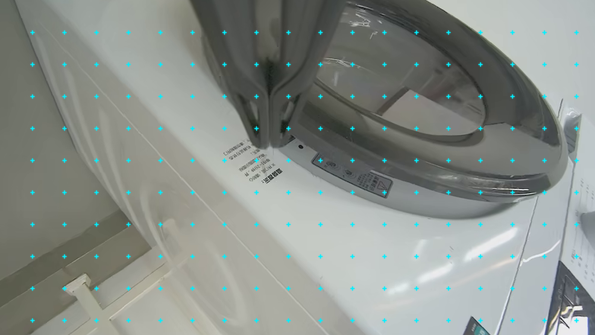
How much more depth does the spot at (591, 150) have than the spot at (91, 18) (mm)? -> 162
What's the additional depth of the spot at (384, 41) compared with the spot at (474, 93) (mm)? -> 81
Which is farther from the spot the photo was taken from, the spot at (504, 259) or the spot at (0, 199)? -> spot at (0, 199)
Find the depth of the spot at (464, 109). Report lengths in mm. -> 455
